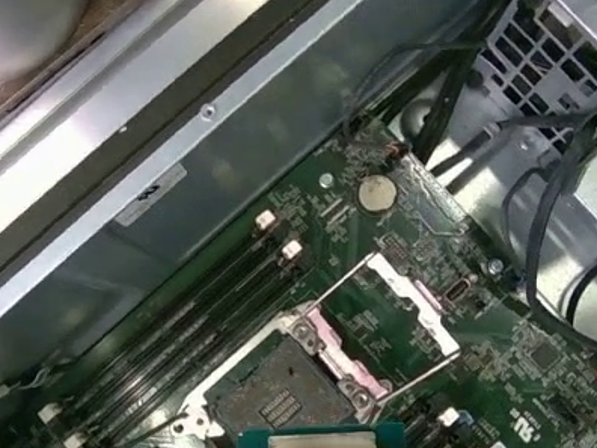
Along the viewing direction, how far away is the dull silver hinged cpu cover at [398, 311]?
Approximately 31.4 centimeters.
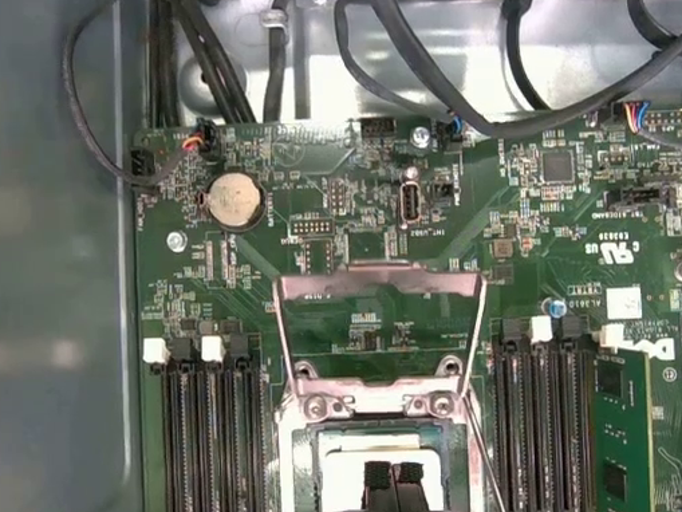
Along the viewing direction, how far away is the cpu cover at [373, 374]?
Approximately 19.8 centimeters.
